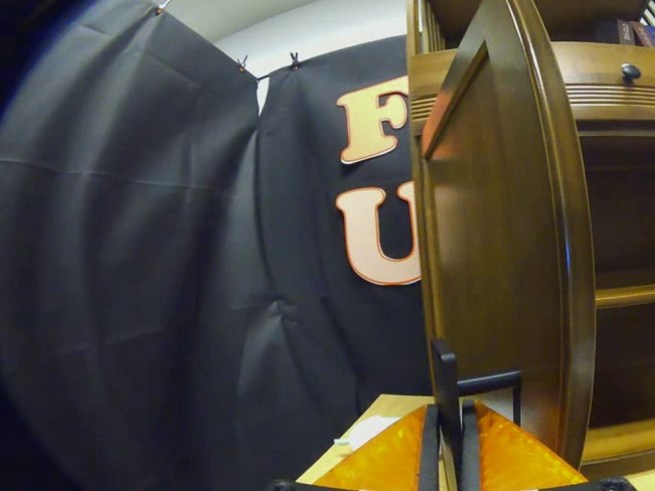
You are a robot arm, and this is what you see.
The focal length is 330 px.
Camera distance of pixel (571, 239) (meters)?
Around 0.093 meters.
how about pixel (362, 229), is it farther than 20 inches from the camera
Yes.
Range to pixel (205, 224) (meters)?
Around 0.886 meters.
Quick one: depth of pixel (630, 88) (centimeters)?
Around 21.0 centimeters.
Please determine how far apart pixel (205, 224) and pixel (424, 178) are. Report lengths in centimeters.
Around 71.0 centimeters.
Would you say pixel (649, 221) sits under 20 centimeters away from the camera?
No.
